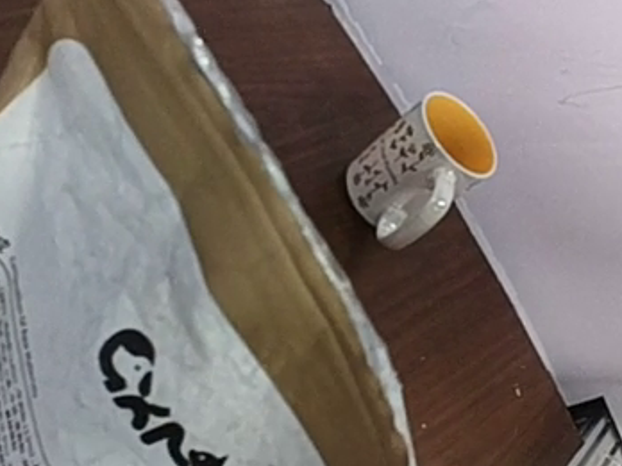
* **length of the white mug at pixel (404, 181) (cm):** 14
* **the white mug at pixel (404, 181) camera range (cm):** 50
